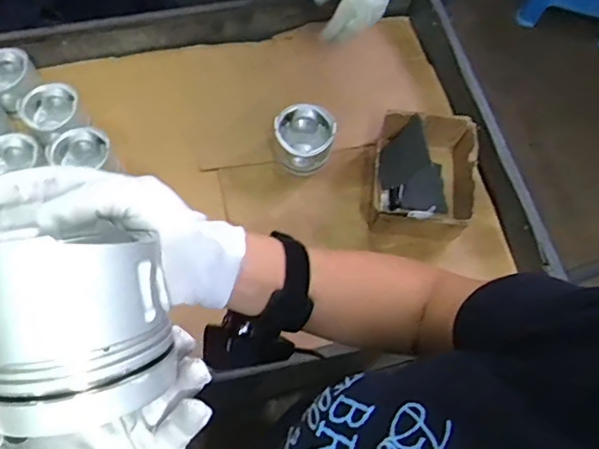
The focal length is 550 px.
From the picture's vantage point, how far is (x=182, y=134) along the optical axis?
114.3cm

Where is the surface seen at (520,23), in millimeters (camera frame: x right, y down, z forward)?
(816, -743, 2054)

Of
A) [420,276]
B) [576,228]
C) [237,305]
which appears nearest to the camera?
[237,305]

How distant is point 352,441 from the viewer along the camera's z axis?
0.29 meters

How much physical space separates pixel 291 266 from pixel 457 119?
640 mm

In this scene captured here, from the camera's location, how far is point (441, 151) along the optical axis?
102.7 centimetres

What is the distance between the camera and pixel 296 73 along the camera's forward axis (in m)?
1.12

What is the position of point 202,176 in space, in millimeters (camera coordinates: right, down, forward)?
(-177, -89, 997)

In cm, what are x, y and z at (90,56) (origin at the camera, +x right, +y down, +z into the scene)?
(-41.0, -33.0, 105.9)

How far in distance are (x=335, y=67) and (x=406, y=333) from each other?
0.78 m

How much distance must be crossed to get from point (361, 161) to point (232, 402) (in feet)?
2.09

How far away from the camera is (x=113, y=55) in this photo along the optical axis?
42.12 inches

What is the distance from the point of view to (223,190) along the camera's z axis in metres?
0.98

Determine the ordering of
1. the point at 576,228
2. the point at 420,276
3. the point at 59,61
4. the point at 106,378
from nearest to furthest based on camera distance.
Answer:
the point at 106,378 → the point at 420,276 → the point at 59,61 → the point at 576,228

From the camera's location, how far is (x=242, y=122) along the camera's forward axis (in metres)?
1.16

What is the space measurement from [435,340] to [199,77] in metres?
0.86

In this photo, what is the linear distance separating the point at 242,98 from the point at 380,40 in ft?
0.99

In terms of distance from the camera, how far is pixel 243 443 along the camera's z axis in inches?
49.46

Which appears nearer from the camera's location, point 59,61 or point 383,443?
point 383,443

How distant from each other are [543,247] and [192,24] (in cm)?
76.1

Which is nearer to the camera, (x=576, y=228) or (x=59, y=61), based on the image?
(x=59, y=61)

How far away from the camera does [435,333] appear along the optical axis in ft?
1.39
